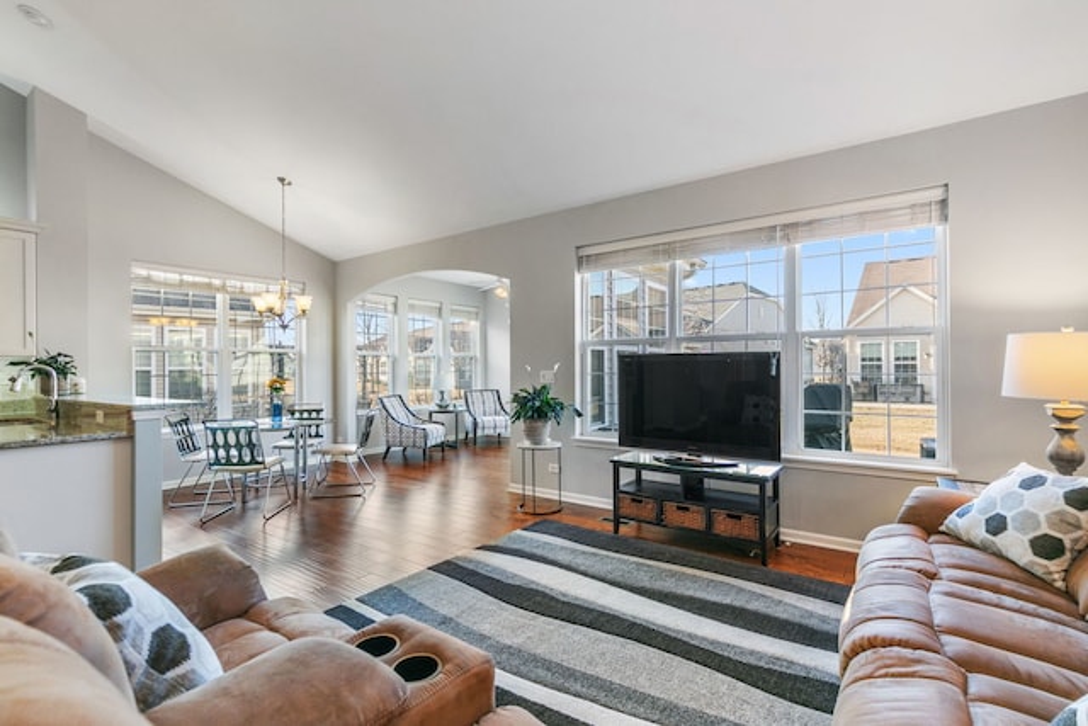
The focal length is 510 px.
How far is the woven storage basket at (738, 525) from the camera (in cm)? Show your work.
Edge pixels: (711, 522), (759, 528)
Real size ≈ 32.1 cm
Apparent size = √((759 − 711)² + (528 − 522)²) = 48 px
Depth = focal length × real size / apparent size = 510 × 32.1 / 48 = 341.1 cm
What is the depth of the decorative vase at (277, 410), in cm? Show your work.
Edge pixels: (277, 392), (277, 427)
Real size ≈ 34.9 cm
Apparent size = 427 − 392 = 35 px
Depth = focal length × real size / apparent size = 510 × 34.9 / 35 = 508.5 cm
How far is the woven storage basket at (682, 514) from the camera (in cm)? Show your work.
Edge pixels: (662, 513), (706, 518)
Real size ≈ 30.6 cm
Apparent size = √((706 − 662)² + (518 − 513)²) = 44 px
Depth = focal length × real size / apparent size = 510 × 30.6 / 44 = 354.7 cm
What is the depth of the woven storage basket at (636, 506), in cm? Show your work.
Edge pixels: (618, 505), (658, 511)
Real size ≈ 29.2 cm
Apparent size = √((658 − 618)² + (511 − 505)²) = 40 px
Depth = focal length × real size / apparent size = 510 × 29.2 / 40 = 372.3 cm
